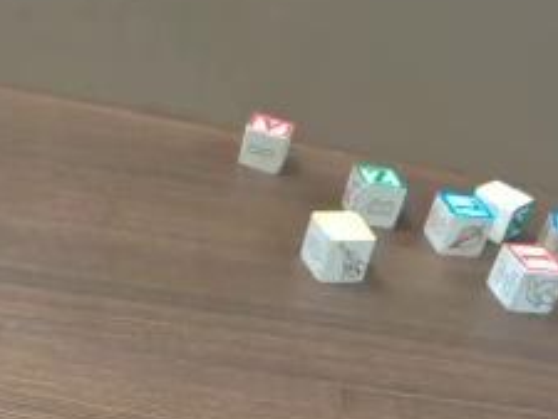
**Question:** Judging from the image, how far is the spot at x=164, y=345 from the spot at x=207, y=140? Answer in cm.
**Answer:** 24.9

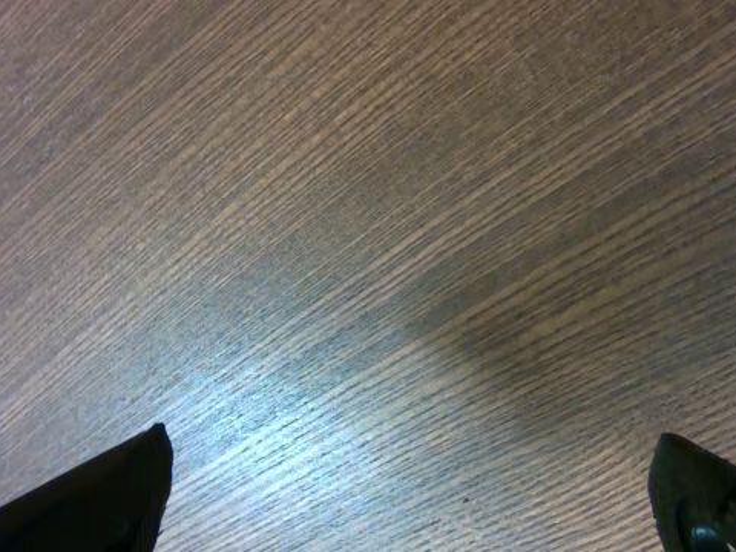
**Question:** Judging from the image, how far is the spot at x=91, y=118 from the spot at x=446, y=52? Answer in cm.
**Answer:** 13.6

